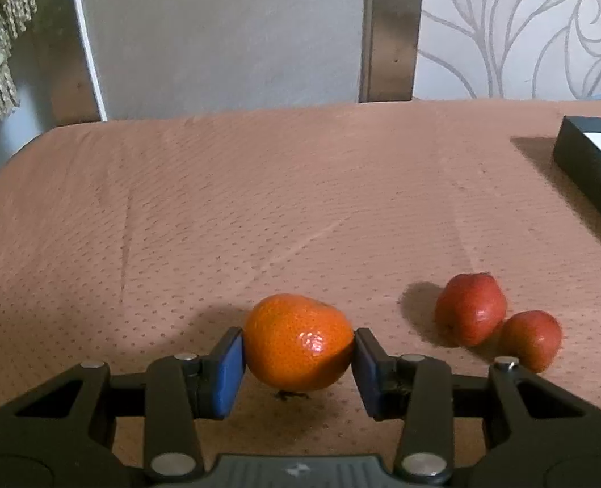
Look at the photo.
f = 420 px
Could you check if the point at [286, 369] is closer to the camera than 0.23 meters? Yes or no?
Yes

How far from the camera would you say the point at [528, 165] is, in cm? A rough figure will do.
31

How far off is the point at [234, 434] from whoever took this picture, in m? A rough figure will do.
0.16

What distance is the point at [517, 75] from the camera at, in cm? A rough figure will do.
51

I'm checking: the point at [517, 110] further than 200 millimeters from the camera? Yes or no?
Yes

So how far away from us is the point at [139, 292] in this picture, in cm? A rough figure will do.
22

